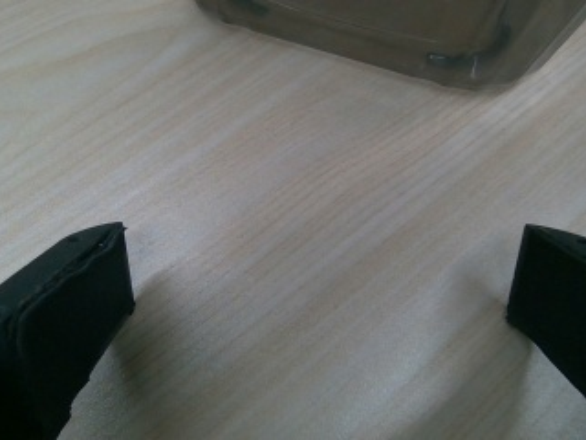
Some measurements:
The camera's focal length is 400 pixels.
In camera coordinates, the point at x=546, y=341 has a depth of 8.0 cm.
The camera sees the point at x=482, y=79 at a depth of 13.2 cm.
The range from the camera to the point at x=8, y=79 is 13.0 cm.
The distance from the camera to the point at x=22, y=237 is 10.6 cm.
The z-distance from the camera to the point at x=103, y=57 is 13.5 cm.
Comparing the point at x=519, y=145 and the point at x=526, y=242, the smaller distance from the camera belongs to the point at x=526, y=242.
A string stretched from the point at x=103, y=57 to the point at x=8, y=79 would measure 3.2 cm.
